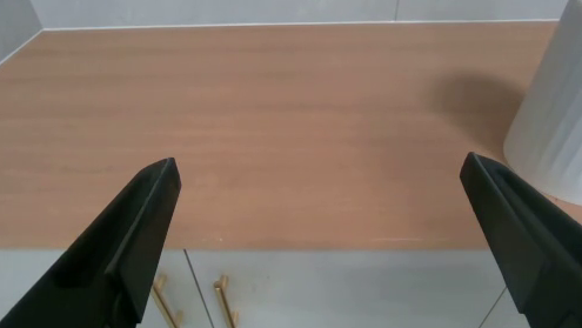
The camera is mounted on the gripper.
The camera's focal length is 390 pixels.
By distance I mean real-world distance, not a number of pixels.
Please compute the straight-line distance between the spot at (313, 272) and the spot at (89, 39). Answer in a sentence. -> It's about 70 centimeters.
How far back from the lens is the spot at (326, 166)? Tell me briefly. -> 47 centimeters or so.
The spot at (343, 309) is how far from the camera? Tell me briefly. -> About 49 centimeters from the camera.
